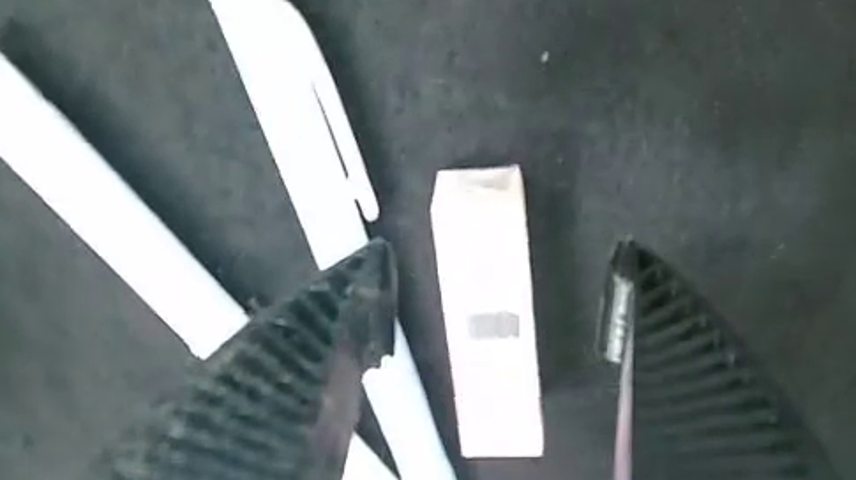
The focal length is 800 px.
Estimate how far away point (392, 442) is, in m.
0.18
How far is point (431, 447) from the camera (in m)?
0.18
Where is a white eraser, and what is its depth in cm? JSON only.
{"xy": [489, 332], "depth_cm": 15.0}
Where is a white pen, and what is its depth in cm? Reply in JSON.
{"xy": [276, 94], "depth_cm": 14.2}
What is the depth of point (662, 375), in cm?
10.1
